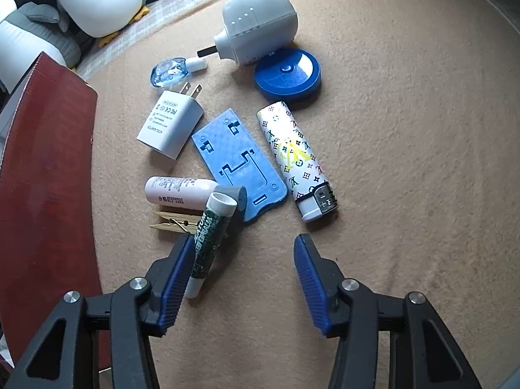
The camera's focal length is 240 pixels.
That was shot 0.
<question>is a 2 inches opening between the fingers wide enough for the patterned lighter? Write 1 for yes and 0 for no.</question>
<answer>1</answer>
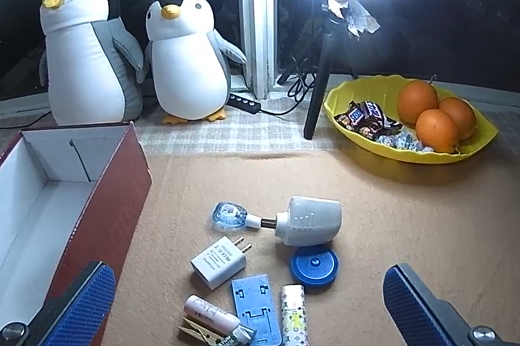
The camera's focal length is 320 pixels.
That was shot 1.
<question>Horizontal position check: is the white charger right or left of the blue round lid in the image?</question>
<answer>left</answer>
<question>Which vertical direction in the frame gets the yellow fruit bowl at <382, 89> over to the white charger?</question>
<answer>down</answer>
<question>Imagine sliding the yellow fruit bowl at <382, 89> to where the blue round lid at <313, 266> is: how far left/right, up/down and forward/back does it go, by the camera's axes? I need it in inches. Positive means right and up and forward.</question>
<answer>(-6.8, -9.6, -8.1)</answer>
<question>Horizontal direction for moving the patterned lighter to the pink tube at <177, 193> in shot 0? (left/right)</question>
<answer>left</answer>
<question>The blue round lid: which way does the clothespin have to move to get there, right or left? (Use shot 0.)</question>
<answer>right</answer>
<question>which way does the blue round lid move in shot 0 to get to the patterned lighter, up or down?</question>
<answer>down</answer>
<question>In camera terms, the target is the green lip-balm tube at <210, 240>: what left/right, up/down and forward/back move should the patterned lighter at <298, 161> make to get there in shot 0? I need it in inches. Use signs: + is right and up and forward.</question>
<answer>(-2.0, -1.8, -0.5)</answer>
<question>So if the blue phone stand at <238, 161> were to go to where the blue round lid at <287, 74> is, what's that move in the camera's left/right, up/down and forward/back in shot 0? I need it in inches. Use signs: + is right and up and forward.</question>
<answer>(1.4, 2.6, 0.1)</answer>
